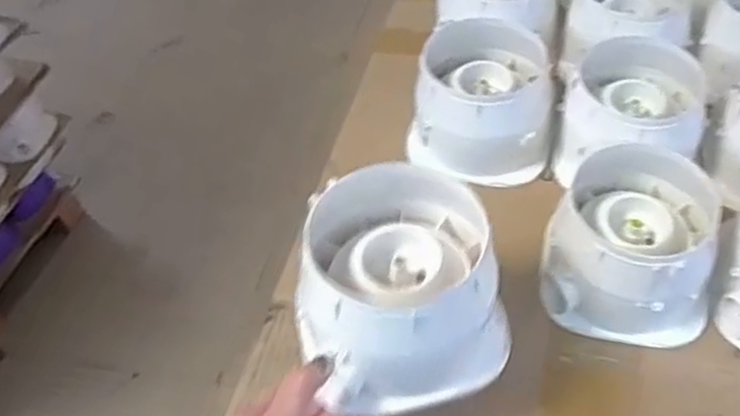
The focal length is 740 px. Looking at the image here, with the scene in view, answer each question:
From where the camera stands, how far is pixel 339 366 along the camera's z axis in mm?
463

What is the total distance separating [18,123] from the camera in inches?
60.93

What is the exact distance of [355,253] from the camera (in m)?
0.488

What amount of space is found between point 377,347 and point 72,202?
5.134 ft

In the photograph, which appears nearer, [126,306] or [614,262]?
[614,262]

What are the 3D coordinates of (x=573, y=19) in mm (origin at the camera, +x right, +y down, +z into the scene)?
(214, -199, 744)

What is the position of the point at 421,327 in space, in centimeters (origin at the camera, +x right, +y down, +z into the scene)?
(3.1, 6.9, 43.4)

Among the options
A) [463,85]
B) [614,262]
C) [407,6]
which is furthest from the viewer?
[407,6]

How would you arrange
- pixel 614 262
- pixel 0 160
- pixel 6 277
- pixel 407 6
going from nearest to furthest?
pixel 614 262 < pixel 407 6 < pixel 0 160 < pixel 6 277

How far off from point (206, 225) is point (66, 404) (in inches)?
28.29

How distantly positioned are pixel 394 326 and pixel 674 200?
30.6 centimetres

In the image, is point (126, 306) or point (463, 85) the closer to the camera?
point (463, 85)

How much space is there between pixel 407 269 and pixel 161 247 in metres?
1.873

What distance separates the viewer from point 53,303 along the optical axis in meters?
1.786

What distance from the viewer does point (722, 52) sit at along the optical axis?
0.709m

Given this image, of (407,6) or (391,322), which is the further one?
(407,6)

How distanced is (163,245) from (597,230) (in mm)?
1865

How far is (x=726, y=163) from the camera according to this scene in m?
0.635

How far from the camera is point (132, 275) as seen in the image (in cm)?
187.1

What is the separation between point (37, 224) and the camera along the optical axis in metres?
1.757

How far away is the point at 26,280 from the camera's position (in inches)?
69.45

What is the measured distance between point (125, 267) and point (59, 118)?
0.406 metres

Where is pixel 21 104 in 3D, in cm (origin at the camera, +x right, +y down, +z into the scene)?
(-66.7, -20.7, 154.4)
